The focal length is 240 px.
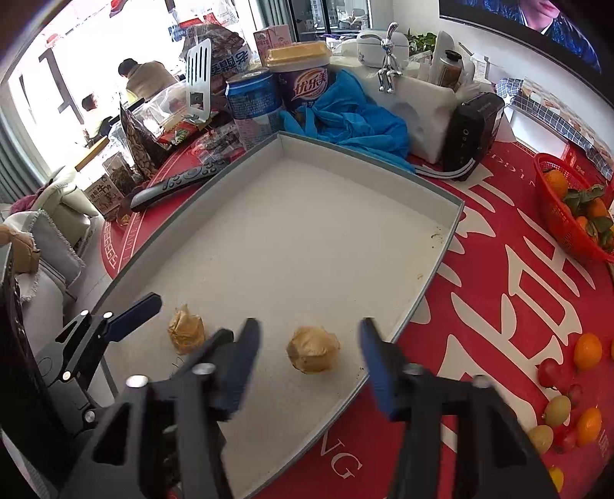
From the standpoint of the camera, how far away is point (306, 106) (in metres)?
0.246

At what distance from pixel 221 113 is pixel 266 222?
1.080ft

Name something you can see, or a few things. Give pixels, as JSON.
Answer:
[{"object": "grey tray", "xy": [441, 245]}]

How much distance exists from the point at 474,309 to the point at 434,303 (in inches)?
1.40

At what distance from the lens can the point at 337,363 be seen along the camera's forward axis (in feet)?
0.468

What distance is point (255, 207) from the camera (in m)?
0.226

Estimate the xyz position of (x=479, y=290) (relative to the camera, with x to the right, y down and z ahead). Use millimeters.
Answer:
(135, 22, 153)

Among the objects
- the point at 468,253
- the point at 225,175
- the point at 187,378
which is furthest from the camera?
the point at 225,175

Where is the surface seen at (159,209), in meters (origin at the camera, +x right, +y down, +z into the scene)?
(-0.204, -0.073, 0.269)

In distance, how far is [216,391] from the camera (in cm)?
6.9

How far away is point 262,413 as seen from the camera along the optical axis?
0.426ft

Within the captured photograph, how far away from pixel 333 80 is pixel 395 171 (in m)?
0.159

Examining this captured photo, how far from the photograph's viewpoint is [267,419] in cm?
12.7

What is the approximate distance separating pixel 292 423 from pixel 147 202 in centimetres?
31.6

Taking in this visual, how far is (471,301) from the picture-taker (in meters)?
0.150

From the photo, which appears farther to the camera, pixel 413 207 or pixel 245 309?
pixel 413 207

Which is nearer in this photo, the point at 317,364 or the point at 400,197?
the point at 317,364

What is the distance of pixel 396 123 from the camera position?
0.206m
